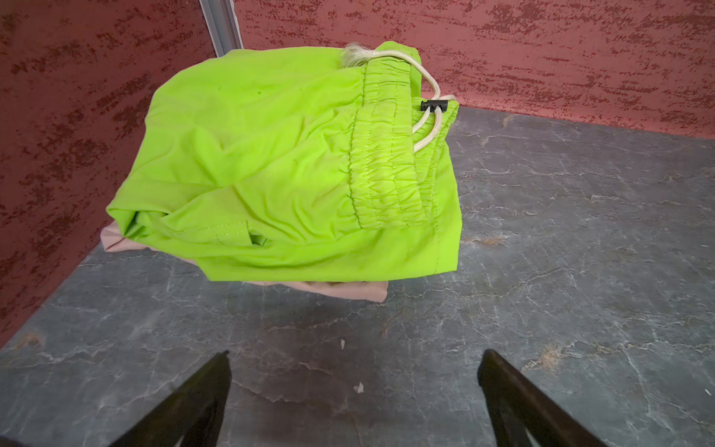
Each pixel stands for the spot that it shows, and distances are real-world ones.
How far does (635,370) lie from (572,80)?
386mm

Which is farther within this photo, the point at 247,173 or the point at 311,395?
the point at 247,173

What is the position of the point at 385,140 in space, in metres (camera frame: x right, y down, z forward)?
(0.023, -0.057, 0.190)

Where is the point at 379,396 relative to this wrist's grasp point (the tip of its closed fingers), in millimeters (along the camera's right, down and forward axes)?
(18, 59, 76)

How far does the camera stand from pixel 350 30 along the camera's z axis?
39.2 cm

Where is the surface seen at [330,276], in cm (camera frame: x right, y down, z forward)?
(-1.8, 3.9, 19.0)

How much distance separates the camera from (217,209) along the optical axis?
18.0 centimetres

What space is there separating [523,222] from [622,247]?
95 mm

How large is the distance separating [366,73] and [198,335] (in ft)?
0.798

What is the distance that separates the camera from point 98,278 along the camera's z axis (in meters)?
0.210

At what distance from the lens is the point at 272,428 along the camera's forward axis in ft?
0.516

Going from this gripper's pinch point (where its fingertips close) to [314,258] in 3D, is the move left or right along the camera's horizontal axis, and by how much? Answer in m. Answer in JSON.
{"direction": "left", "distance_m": 0.031}

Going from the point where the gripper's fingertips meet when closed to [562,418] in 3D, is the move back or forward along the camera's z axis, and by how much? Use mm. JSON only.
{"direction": "back", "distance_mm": 31}

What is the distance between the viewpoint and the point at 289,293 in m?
0.211

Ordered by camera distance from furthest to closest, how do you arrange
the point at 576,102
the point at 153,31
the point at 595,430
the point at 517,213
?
the point at 576,102 > the point at 153,31 > the point at 517,213 > the point at 595,430

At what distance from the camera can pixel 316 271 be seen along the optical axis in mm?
190

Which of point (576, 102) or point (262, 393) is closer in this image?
point (262, 393)

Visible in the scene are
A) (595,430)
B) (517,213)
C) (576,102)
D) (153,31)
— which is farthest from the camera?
(576,102)

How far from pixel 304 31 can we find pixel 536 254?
1.438 feet

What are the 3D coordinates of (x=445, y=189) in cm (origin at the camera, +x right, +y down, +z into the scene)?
(7.6, -2.5, 20.8)

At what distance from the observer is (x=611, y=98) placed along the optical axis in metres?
0.394

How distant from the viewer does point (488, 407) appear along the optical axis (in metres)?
0.089

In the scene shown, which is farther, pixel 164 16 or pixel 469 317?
pixel 164 16

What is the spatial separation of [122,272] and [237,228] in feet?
0.416

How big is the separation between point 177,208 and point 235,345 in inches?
4.05

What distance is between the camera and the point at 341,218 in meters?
0.193

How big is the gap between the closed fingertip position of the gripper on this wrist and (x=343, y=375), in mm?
97
